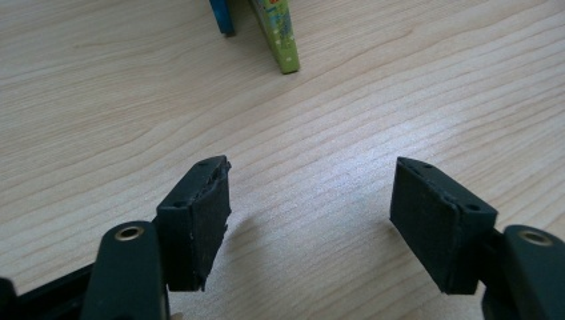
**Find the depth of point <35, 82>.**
about 17.2cm

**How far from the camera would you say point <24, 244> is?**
about 11.7cm

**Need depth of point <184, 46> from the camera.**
about 17.9cm

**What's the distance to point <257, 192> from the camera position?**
about 12.1cm

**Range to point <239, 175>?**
about 12.6cm

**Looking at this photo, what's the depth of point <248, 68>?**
about 16.3cm

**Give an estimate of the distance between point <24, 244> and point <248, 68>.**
about 13.0cm

